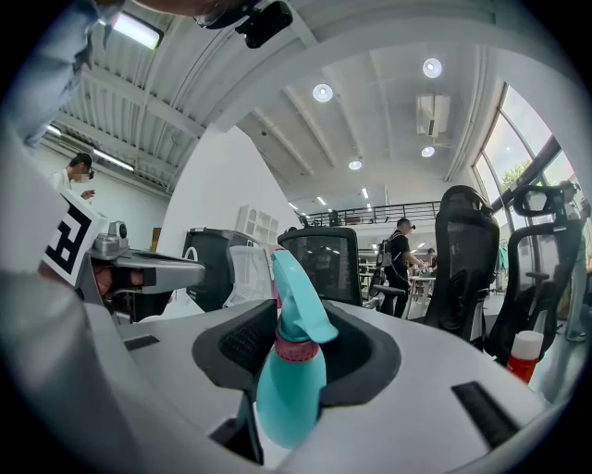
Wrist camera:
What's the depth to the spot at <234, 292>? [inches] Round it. I'd say 41in.
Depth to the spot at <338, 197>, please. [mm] Somewhere near 6500mm.
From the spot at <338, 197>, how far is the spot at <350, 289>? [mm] They're about 6516mm apart.
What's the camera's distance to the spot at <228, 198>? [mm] Looks like 2505mm.
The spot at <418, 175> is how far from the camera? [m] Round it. Looks like 4.19m.
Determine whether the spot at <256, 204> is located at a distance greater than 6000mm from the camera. No
